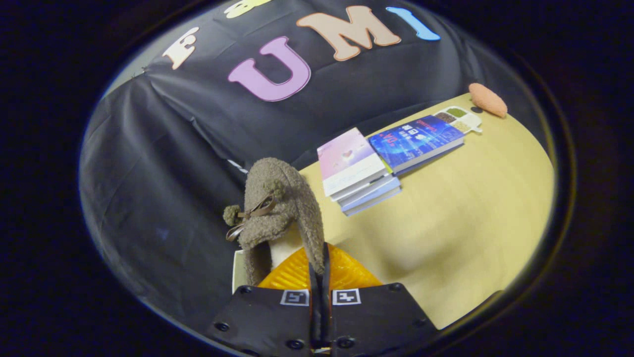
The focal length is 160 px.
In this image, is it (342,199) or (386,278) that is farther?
(342,199)

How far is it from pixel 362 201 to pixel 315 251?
310 millimetres

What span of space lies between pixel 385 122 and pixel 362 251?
682 millimetres

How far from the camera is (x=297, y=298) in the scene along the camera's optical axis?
0.06 meters

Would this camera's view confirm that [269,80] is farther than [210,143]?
No

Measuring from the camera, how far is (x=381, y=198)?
403 mm

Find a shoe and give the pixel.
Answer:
(280, 208)

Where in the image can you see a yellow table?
[470, 213]

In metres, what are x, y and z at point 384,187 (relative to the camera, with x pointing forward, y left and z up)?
(0.388, -0.158, -0.007)

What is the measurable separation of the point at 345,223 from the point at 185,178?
670mm

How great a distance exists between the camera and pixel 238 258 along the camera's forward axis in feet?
1.03

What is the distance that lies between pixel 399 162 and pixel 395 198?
0.348 feet

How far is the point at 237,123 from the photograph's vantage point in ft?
2.17

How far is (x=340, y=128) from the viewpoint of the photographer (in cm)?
73.8

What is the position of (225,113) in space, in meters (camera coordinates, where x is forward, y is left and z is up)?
(0.611, 0.461, 0.396)

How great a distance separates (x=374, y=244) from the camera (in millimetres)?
343

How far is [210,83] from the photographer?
46.9cm

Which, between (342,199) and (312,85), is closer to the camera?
(342,199)

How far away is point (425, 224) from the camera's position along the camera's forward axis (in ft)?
0.99

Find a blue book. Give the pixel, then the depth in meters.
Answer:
[415, 141], 0.390 meters
